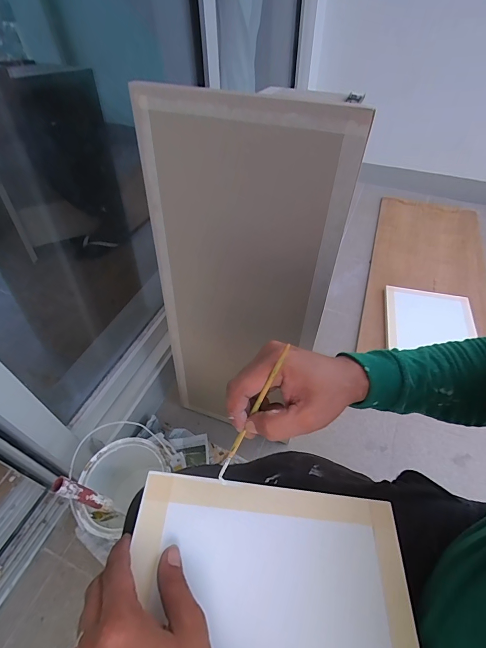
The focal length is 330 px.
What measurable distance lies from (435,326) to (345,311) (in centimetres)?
30.6

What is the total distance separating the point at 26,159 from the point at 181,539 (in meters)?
1.082

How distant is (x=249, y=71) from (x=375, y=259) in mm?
794

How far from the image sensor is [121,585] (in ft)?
0.820

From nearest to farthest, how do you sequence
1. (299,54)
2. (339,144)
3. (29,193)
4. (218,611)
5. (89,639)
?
(89,639) < (218,611) < (339,144) < (29,193) < (299,54)

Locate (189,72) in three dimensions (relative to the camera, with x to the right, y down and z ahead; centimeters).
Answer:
(-12.3, -58.3, 77.3)

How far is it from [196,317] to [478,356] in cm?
46.2

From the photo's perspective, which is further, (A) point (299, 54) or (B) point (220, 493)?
(A) point (299, 54)

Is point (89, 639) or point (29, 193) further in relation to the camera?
point (29, 193)

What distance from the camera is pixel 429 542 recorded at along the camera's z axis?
364mm

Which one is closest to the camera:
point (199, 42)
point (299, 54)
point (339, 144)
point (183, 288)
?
point (339, 144)

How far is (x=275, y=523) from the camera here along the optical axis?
0.330 m

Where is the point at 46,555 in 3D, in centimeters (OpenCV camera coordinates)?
(-40.9, 48.2, 69.4)

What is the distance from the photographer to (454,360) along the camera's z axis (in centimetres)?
35.7

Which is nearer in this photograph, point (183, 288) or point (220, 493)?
point (220, 493)

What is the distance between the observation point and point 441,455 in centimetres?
81.3

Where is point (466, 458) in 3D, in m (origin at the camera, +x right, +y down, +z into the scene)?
(0.542, 0.325, 0.806)

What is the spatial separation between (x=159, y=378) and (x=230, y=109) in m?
0.686

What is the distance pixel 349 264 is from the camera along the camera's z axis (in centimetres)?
126.3

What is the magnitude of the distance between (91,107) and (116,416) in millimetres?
706

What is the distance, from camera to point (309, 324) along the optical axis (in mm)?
556

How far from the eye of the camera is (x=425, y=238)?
129.9 centimetres

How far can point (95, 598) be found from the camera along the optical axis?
25.5cm
